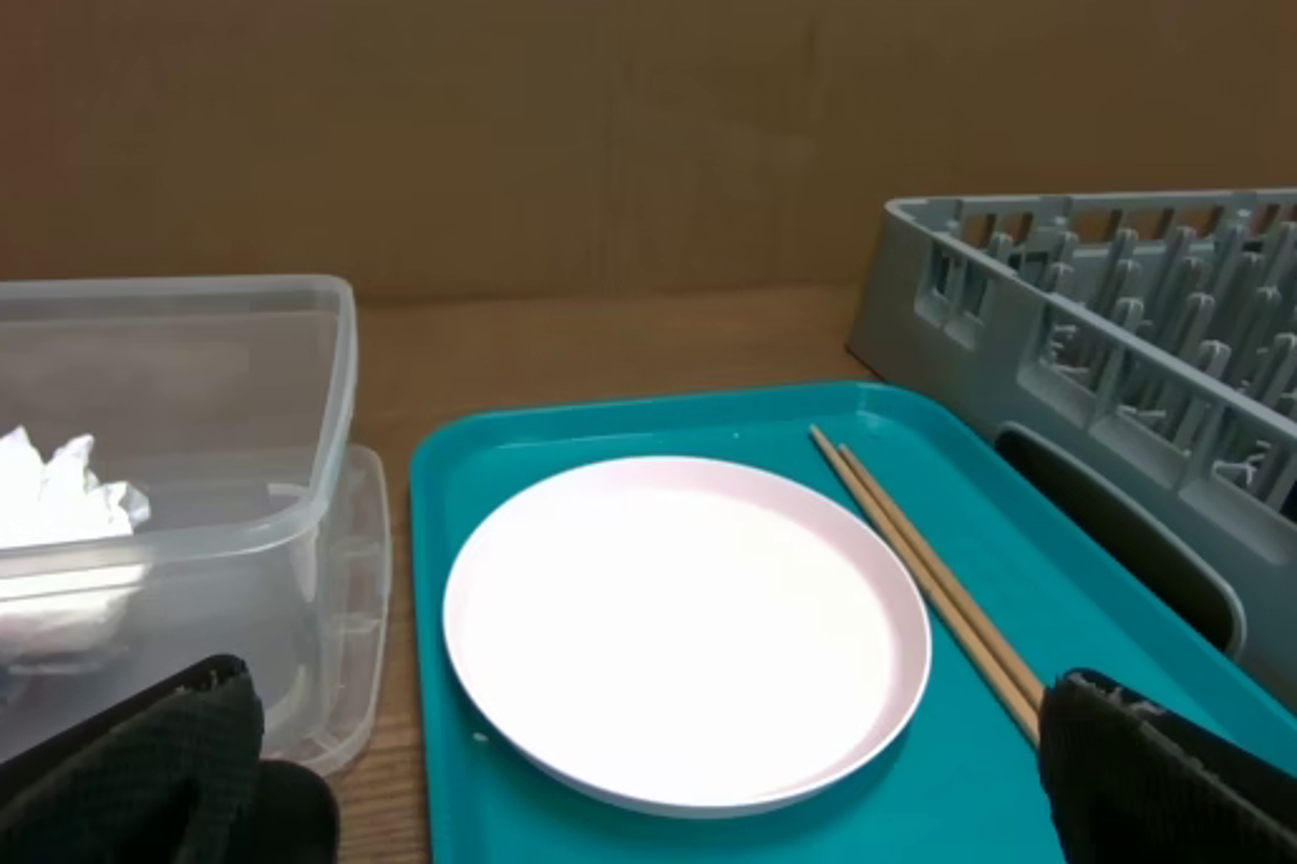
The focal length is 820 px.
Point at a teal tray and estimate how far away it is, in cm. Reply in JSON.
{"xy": [940, 802], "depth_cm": 27.2}
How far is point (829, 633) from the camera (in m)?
0.33
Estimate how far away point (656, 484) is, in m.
0.39
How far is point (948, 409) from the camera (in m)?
0.48
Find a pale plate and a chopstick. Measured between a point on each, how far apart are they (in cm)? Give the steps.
Pale plate: pixel (688, 638), depth ≈ 32.3 cm
Chopstick: pixel (996, 661), depth ≈ 32.3 cm
Gap in the image plane ≈ 12.2 cm
Depth gap = 32.3 − 32.3 = 0.0 cm
Total distance = √(gap in the image plane² + depth gap²) = √(12.2² + 0.0²) = 12.2 cm
